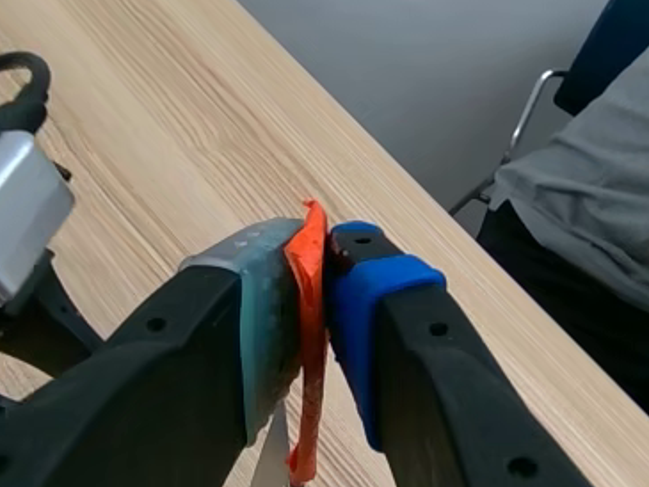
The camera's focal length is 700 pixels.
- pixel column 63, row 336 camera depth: 25.6 cm
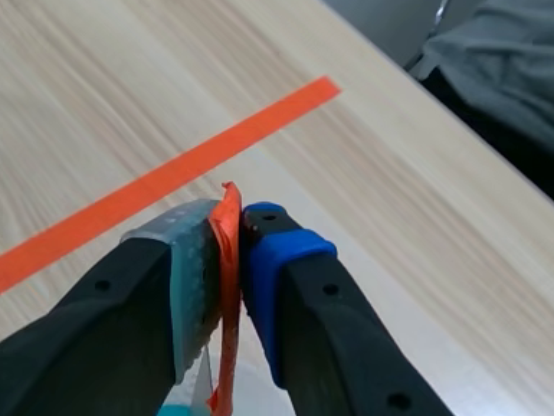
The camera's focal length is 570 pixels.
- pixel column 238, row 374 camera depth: 30.3 cm
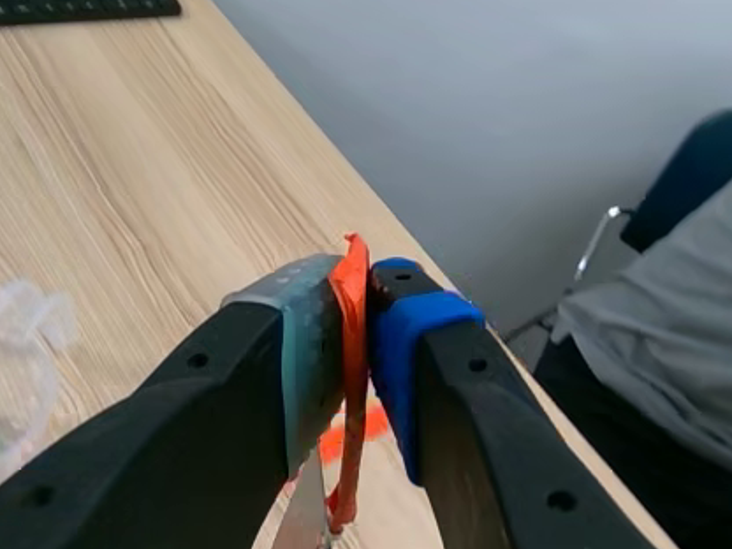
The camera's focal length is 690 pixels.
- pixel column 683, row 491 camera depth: 74.3 cm
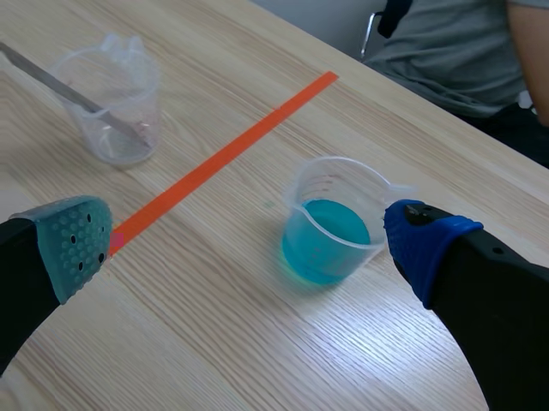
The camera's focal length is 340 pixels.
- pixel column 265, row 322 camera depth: 28.8 cm
